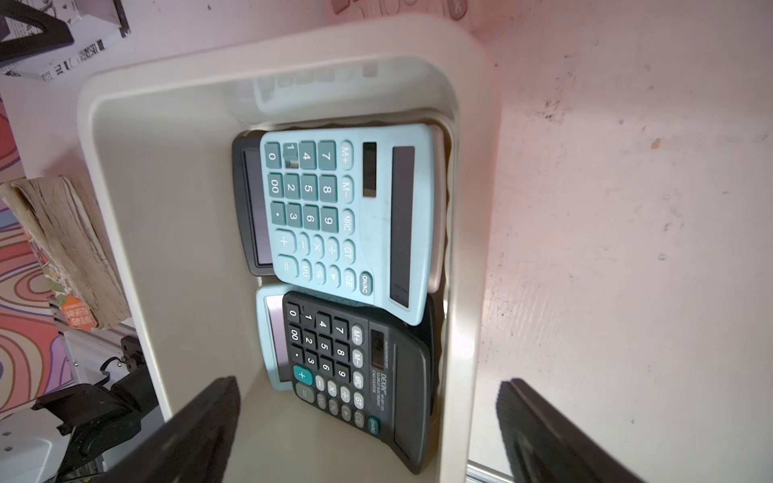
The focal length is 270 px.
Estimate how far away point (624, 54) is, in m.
0.18
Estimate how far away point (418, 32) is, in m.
0.09
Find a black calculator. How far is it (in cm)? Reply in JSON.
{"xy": [360, 361], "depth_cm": 23.1}
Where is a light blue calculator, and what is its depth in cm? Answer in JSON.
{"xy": [347, 180], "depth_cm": 18.7}
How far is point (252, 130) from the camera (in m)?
0.22
